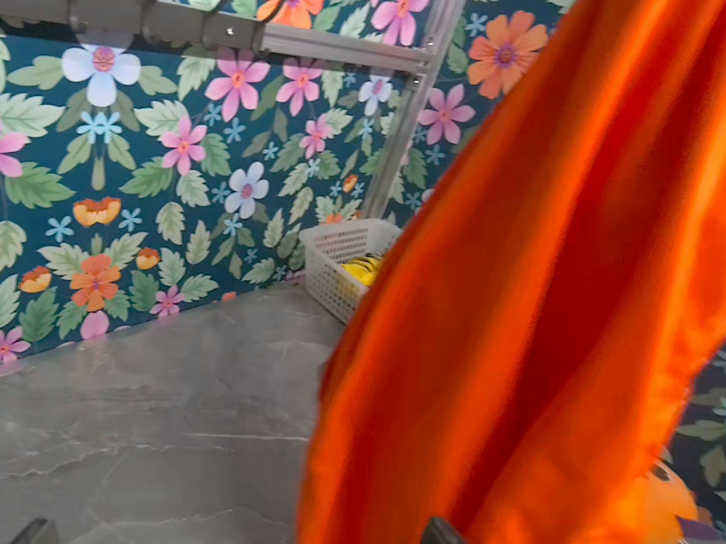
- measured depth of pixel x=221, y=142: 0.621 metres.
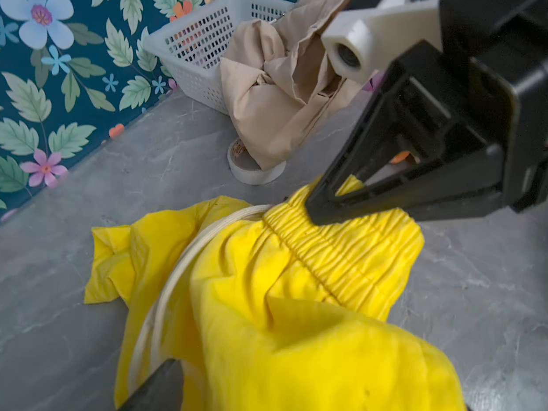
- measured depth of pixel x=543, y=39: 0.077 metres.
